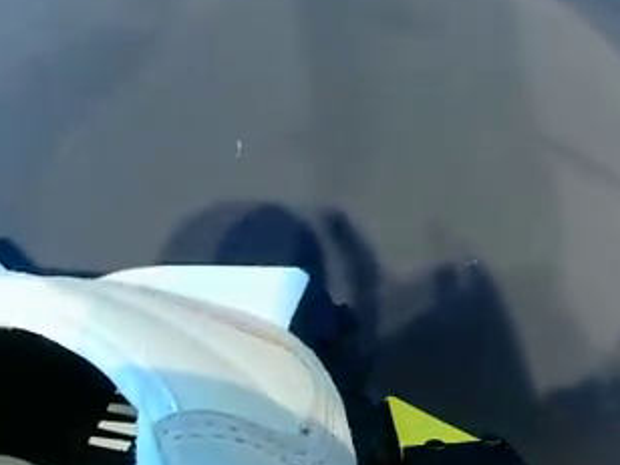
[INFO] the spot at pixel x=349, y=27 z distance from camera: 19.9 centimetres
[INFO] the spot at pixel x=5, y=230 camera depth: 18.0 centimetres
[INFO] depth at the spot at pixel x=117, y=67: 19.3 centimetres
[INFO] line length the spot at pixel x=522, y=170 to the spot at pixel x=486, y=121: 3.1 centimetres
